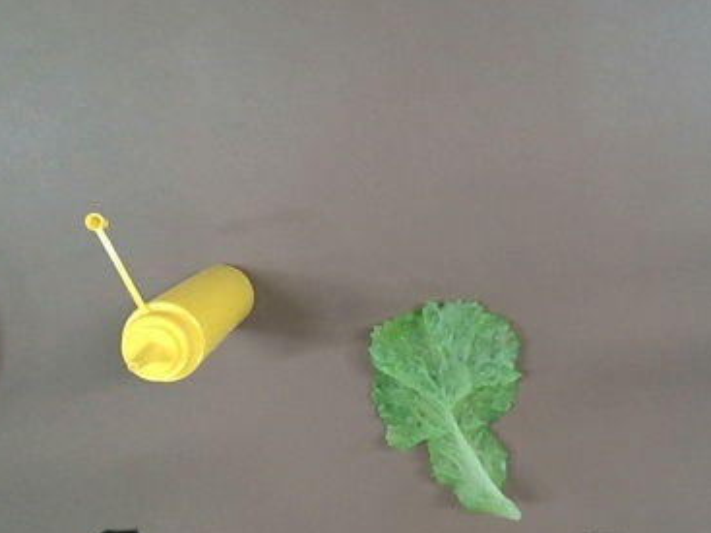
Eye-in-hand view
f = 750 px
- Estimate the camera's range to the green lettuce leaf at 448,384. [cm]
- The camera is 54.5 cm from the green lettuce leaf at 448,384.
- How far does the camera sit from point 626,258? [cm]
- 54.1 cm.
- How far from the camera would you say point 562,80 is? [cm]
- It's roughly 52.5 cm from the lens.
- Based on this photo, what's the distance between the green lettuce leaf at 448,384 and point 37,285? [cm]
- The distance is about 31.7 cm.
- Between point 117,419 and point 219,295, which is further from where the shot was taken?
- Point 117,419, it's more distant.
